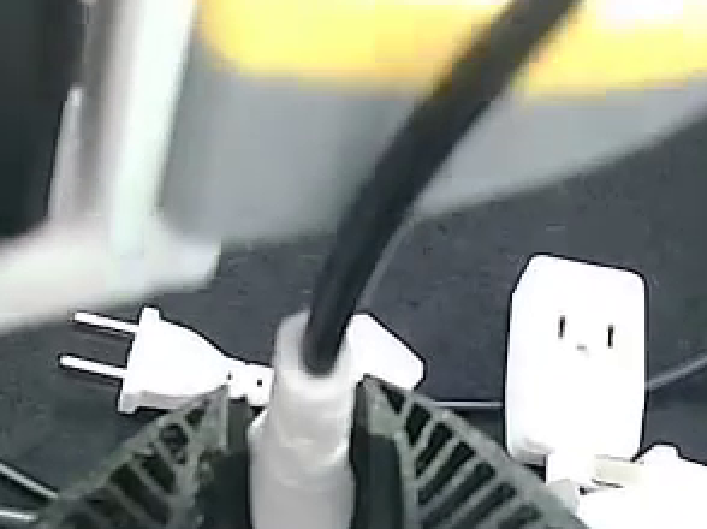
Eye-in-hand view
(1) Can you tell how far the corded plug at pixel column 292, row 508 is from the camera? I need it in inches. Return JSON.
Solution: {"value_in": 4.8}
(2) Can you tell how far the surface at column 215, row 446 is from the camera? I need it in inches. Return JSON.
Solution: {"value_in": 4.6}
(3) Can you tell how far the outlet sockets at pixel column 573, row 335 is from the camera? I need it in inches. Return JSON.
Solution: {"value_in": 10.2}
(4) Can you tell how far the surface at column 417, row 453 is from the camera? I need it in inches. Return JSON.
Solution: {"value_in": 4.4}
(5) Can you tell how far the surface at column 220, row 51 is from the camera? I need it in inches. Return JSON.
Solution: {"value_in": 3.1}
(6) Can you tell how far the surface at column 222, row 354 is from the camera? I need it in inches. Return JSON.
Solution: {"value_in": 10.5}
